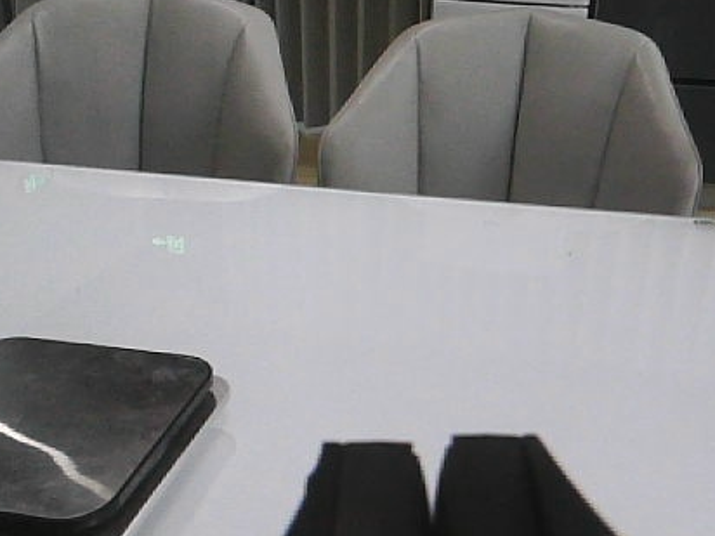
Seen from the camera, the surface at (354, 196) lies at a depth of 0.878 m.
Of the surface at (294, 420) and the surface at (578, 63), the one farther from the camera is the surface at (578, 63).
Straight-line distance, the surface at (578, 63) to the surface at (505, 457): 1.057 m.
In this photo, of the surface at (505, 457) and the surface at (313, 387), the one closer to the camera is the surface at (505, 457).
In this image, the depth of the surface at (11, 195) is roughly 0.867 m.
From the lens, the surface at (542, 500) is about 0.099 m away.
